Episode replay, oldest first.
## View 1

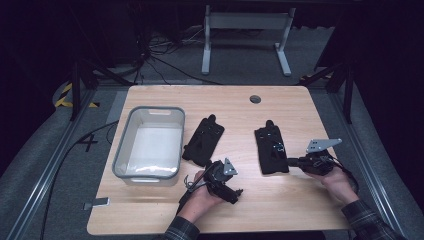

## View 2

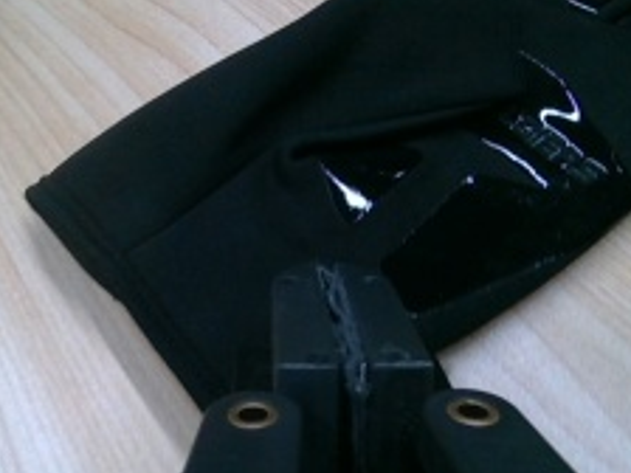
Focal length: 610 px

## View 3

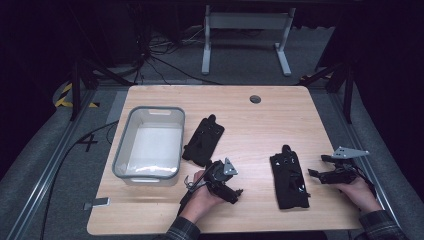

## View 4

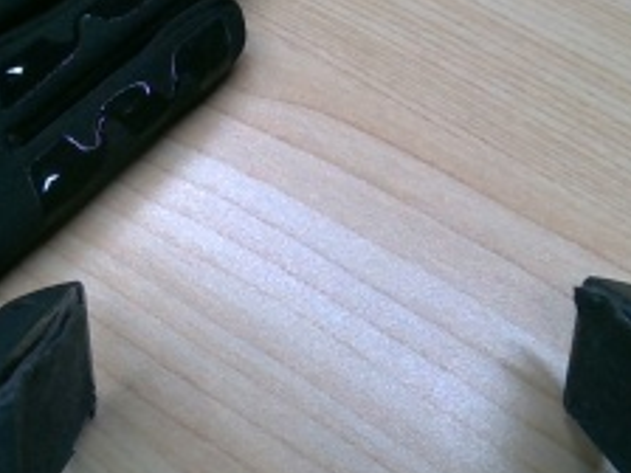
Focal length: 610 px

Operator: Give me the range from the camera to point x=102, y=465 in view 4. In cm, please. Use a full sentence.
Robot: The z-distance from the camera to point x=102, y=465 in view 4 is 10.0cm.
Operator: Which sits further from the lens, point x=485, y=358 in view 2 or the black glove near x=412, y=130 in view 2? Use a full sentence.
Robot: Of the black glove near x=412, y=130 in view 2 and point x=485, y=358 in view 2, the one farther from the camera is the black glove near x=412, y=130 in view 2.
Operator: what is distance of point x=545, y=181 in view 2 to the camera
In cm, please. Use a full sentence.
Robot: Point x=545, y=181 in view 2 is at a depth of 14.7cm.
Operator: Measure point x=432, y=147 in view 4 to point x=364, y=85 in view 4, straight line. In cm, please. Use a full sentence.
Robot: As the crow flies, point x=432, y=147 in view 4 to point x=364, y=85 in view 4 is 2.2cm.
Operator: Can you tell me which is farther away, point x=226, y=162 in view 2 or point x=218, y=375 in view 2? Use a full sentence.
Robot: Seen from the camera, of point x=226, y=162 in view 2 and point x=218, y=375 in view 2 the further one is point x=226, y=162 in view 2.
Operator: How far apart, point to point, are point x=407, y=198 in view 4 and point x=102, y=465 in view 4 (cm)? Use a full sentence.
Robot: From point x=407, y=198 in view 4 to point x=102, y=465 in view 4 it is 7.8cm.
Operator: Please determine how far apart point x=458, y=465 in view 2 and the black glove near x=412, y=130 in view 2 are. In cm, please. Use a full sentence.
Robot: From point x=458, y=465 in view 2 to the black glove near x=412, y=130 in view 2 it is 10.9cm.
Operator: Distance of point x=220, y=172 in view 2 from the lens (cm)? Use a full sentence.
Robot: Relative to the camera, point x=220, y=172 in view 2 sits at a depth of 14.9cm.
